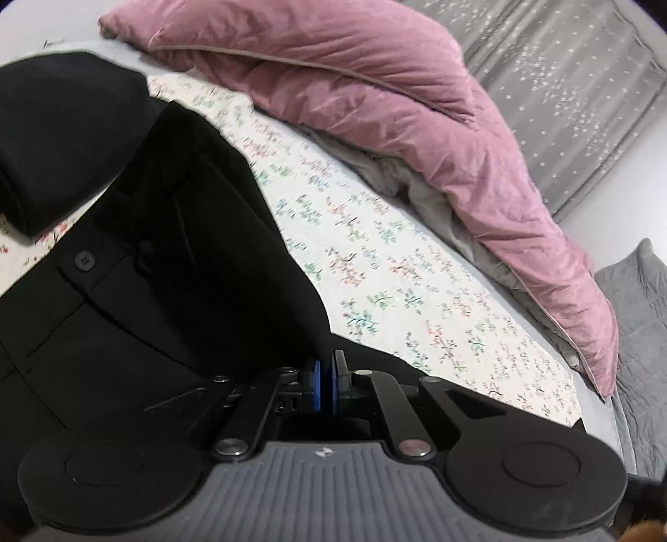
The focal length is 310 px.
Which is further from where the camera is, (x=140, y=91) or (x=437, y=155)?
(x=437, y=155)

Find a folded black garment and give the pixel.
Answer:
[54, 138]

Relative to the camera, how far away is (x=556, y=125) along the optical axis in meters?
1.461

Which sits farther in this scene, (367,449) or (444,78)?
(444,78)

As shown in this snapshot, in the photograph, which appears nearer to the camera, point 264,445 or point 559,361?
point 264,445

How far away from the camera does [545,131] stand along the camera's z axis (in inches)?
60.11

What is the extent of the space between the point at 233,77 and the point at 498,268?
622mm

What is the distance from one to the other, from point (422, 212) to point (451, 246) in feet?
0.282

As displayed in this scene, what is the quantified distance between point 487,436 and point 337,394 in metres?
0.059

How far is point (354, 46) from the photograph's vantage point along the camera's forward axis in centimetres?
40.1

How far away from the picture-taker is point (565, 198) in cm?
160.3

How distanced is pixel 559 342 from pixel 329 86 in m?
0.731

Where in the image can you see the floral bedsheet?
(375,275)

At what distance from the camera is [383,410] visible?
0.077m

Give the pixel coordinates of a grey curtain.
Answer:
[563, 84]

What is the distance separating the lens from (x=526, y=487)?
0.042 metres

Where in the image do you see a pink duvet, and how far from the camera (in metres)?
[396,109], 0.442 metres

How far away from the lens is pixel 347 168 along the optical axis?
498 millimetres

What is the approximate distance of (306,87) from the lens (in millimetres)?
449

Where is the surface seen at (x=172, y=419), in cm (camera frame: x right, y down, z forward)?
(-4.1, 3.4, 6.7)

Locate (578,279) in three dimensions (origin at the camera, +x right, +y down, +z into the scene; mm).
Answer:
(565, -18, 544)
